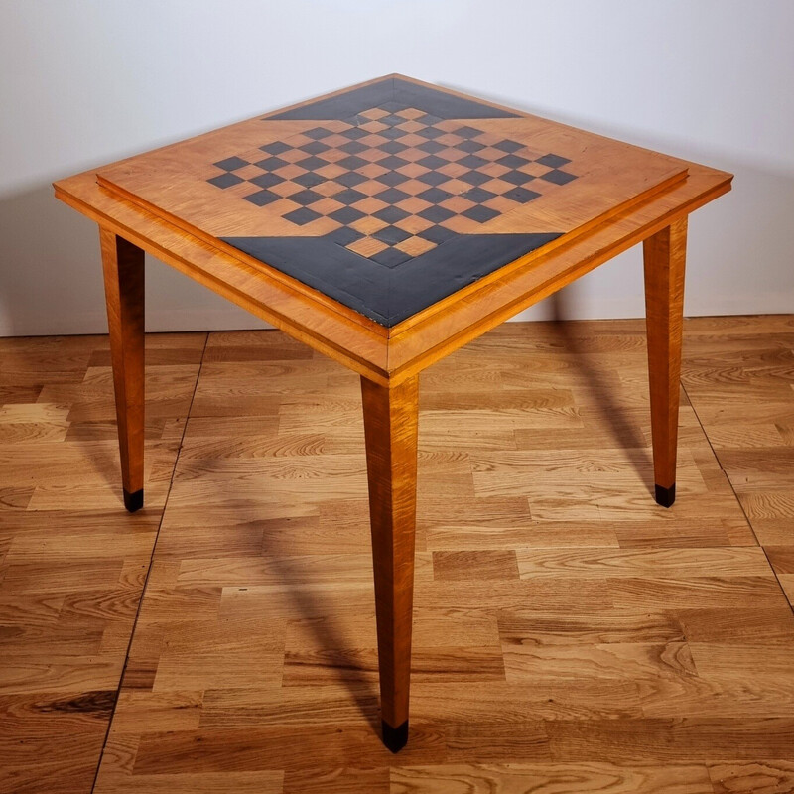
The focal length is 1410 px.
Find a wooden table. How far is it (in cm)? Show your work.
Pixel: (392, 264)
Endpoints: (104, 269), (680, 259)
Span in the image = sqrt((680 - 104)**2 + (269 - 259)**2) = 576 px
True span ~ 90.9 cm
Distance from the camera = focal length * true span / span in the image = 1410 * 90.9 / 576 = 222.5 cm
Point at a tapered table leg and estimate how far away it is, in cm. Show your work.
Pixel: (391, 538)
Endpoints: (391, 389), (397, 749)
Span in the image = sqrt((397 - 391)**2 + (749 - 389)**2) = 360 px
True span ~ 53.2 cm
Distance from the camera = focal length * true span / span in the image = 1410 * 53.2 / 360 = 208.4 cm
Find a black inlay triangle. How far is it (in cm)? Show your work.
Pixel: (384, 280)
Endpoints: (223, 241), (560, 235)
Span in the image = sqrt((560 - 223)**2 + (241 - 235)**2) = 337 px
True span ~ 48.9 cm
Distance from the camera = focal length * true span / span in the image = 1410 * 48.9 / 337 = 204.6 cm
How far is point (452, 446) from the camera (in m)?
2.904
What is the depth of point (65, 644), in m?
2.455
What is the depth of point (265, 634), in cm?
246.6
